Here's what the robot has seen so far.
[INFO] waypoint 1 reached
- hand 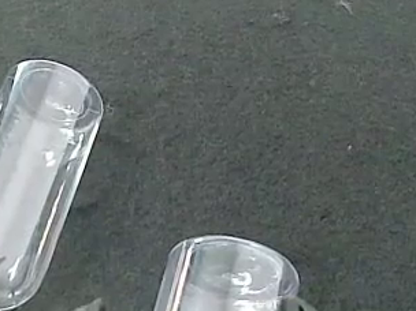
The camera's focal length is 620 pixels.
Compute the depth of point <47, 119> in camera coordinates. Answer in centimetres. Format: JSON {"result_cm": 22.4}
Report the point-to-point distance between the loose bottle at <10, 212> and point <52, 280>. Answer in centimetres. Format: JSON {"result_cm": 3.0}
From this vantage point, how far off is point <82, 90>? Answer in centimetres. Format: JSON {"result_cm": 23.7}
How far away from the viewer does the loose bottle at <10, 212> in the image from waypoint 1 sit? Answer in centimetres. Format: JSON {"result_cm": 20.1}
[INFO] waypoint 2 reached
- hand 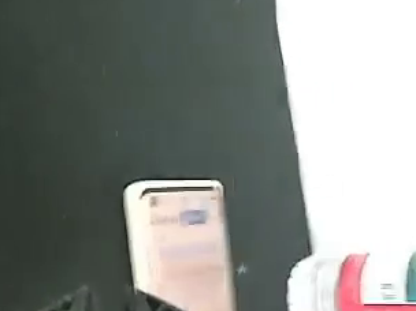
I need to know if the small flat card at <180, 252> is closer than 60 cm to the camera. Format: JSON {"result": true}
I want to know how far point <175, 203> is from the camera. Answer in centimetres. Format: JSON {"result_cm": 32.1}
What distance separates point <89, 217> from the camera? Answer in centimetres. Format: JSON {"result_cm": 27.0}
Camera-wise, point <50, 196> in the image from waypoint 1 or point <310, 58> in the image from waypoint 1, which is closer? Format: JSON {"result": "point <50, 196> in the image from waypoint 1"}
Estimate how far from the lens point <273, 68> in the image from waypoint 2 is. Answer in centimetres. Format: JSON {"result_cm": 43.2}
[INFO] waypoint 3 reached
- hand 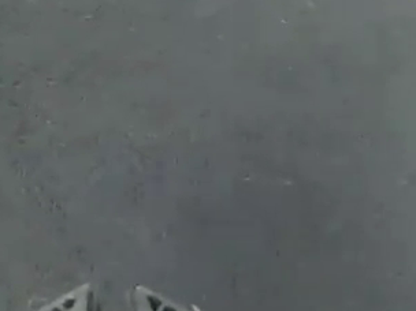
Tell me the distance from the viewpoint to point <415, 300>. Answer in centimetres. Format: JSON {"result_cm": 25.2}
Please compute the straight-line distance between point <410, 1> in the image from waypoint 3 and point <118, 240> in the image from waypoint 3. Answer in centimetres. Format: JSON {"result_cm": 17.8}
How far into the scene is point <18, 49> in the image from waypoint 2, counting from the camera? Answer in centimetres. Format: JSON {"result_cm": 24.8}
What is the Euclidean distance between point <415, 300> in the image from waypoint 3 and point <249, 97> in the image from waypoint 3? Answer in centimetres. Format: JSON {"result_cm": 10.6}
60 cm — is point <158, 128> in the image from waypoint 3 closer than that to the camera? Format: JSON {"result": true}
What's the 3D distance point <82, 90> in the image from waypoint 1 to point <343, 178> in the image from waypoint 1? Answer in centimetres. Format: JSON {"result_cm": 10.2}
